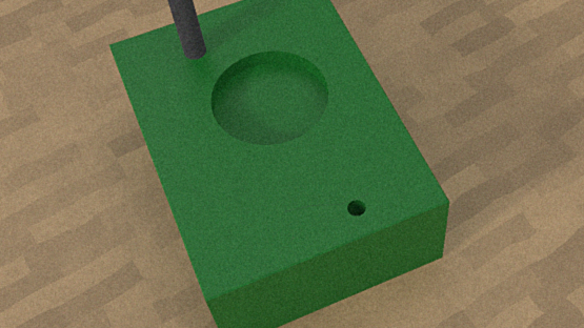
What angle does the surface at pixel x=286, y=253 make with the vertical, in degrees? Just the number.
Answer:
90
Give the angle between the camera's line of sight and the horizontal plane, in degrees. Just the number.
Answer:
56
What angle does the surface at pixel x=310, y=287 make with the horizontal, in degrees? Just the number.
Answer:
90
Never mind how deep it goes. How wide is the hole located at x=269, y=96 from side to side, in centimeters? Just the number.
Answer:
4
